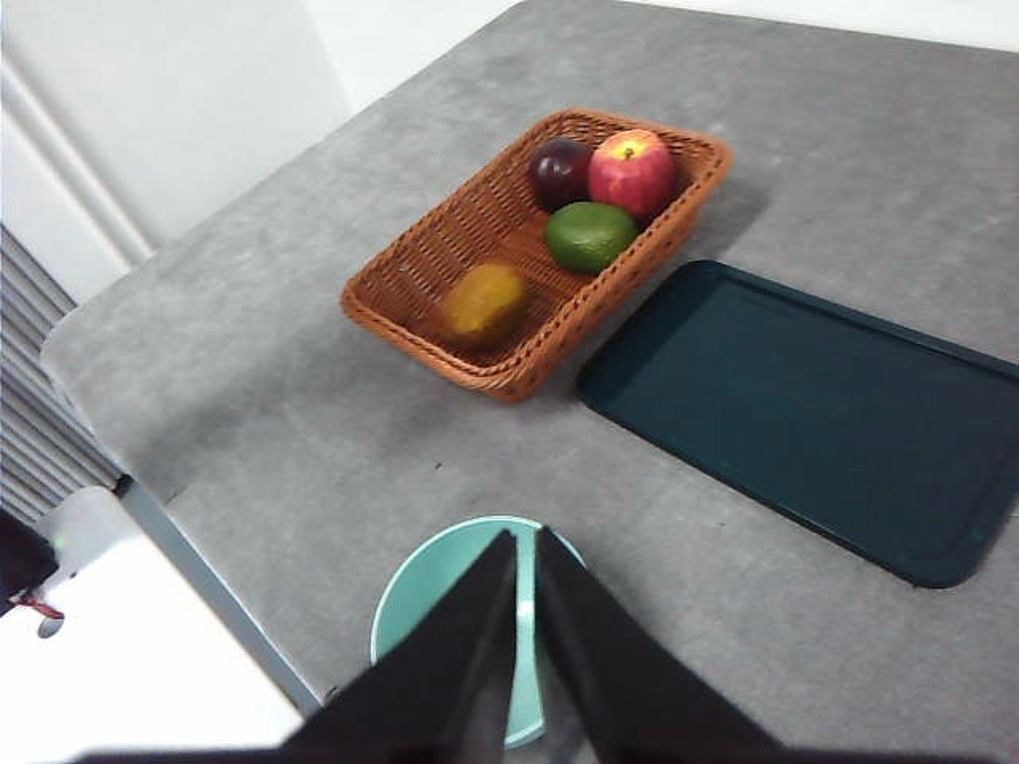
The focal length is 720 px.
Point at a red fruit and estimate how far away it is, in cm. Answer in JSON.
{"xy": [631, 174], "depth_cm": 55.0}
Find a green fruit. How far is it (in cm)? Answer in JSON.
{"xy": [589, 234], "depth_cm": 54.0}
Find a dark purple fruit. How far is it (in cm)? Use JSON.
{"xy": [558, 171], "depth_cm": 59.1}
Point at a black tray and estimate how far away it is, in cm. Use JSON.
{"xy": [862, 425], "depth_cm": 44.4}
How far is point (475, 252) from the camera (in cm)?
62.1
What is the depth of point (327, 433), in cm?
55.2
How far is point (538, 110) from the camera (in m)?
0.784
